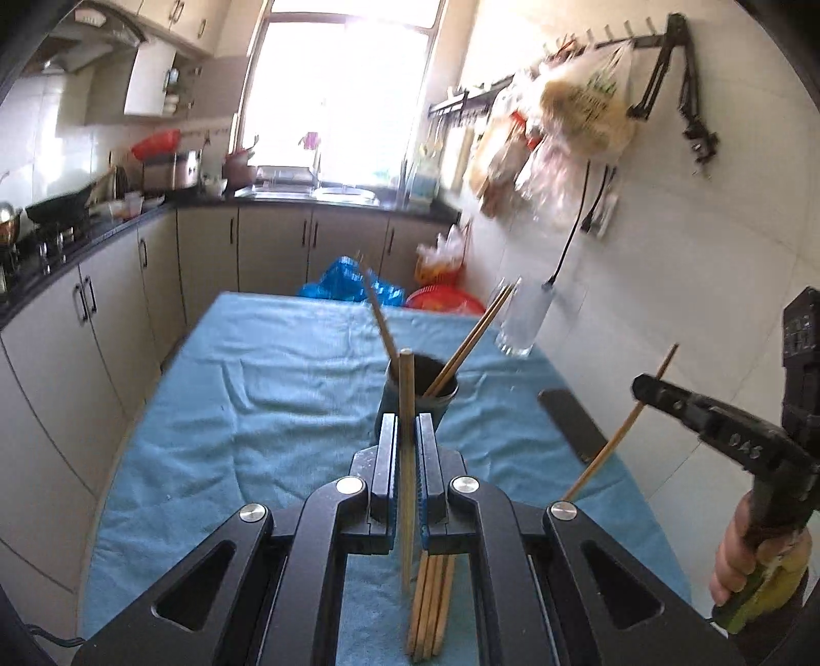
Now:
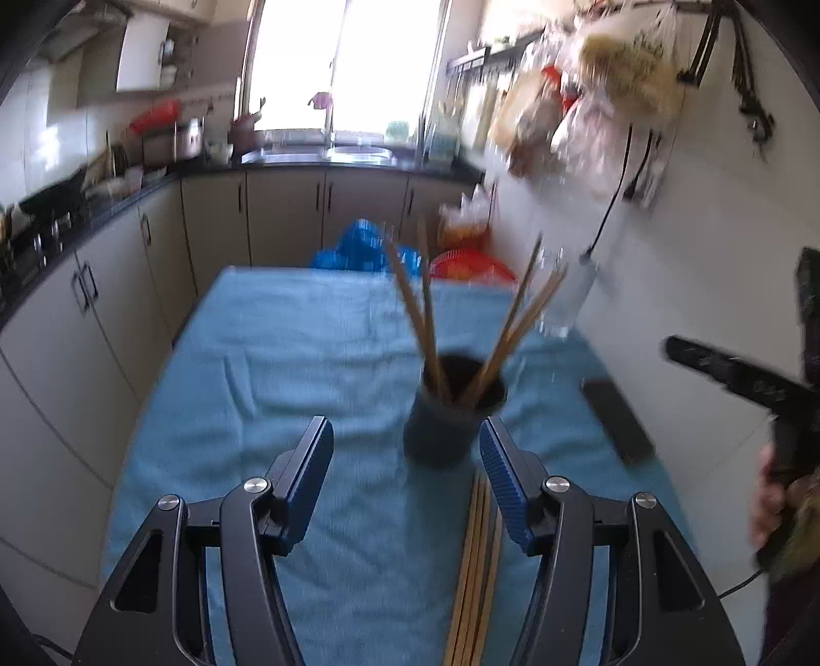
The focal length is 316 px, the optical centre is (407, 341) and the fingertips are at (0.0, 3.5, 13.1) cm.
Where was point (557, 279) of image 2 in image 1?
[507, 293]
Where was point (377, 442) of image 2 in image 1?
[352, 433]
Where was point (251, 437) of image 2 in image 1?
[245, 425]
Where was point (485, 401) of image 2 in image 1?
[442, 392]
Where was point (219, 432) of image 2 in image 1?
[216, 421]
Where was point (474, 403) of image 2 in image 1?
[434, 395]
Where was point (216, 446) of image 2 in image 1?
[212, 432]
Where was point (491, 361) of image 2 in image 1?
[451, 363]
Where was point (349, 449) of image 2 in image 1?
[328, 437]
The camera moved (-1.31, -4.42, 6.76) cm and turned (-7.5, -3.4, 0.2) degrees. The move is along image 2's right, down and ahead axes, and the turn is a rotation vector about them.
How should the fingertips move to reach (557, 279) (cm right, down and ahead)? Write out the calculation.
In image 1: (507, 293)
Lens distortion: too large to triangulate
Estimated depth ~ 26.4 cm
Right of the camera ~ 13.8 cm
Down from the camera ~ -5.7 cm
From the fingertips = (right, down, depth) - fingertips = (13.8, -5.7, 26.4) - (0.0, 3.5, 13.1) = (13.8, -9.2, 13.3) cm
Between the fingers? no
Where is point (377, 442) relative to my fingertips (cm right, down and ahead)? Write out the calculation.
In image 1: (352, 433)
Lens distortion: small
Without the rotation = (352, 433) rotated by (7.5, 3.4, -0.2) degrees = (373, 389)
Parallax in y = 389 - 442 = -53 px
Pixels from centre = 389 - 341 = 48 px
Depth = (focal length * move down - pixels from centre * move ahead) / parallax = (316 * (-4.42) - 48 * 6.76) / (-53) = (-1396.72 - 324.48) / (-53) = -1721.2 / (-53) = 32.5 cm
Right of the camera ~ -3.2 cm
Down from the camera ~ 10.9 cm
From the fingertips = (right, down, depth) - fingertips = (-3.2, 10.9, 32.5) - (0.0, 3.5, 13.1) = (-3.2, 7.4, 19.4) cm
Between the fingers? no
